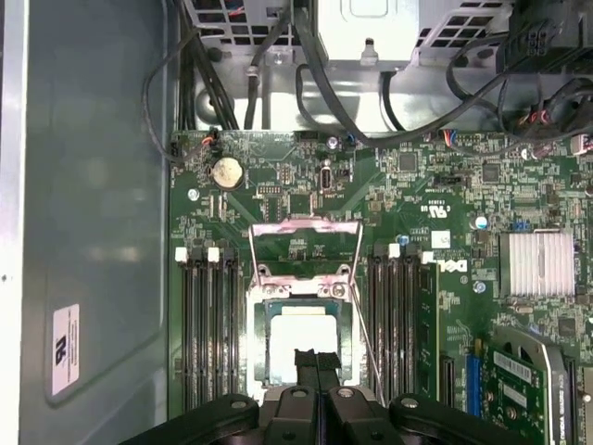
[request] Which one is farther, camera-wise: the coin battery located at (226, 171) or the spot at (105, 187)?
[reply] the coin battery located at (226, 171)
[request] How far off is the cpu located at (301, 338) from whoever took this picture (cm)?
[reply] 24.1 centimeters
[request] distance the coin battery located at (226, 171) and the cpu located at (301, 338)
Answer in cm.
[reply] 12.1 centimeters
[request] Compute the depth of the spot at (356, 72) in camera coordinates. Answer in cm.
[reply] 27.0 centimeters
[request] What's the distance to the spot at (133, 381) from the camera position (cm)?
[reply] 20.0 centimeters
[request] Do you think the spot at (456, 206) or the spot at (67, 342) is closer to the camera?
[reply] the spot at (67, 342)
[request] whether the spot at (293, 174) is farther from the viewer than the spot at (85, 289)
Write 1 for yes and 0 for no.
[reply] 1
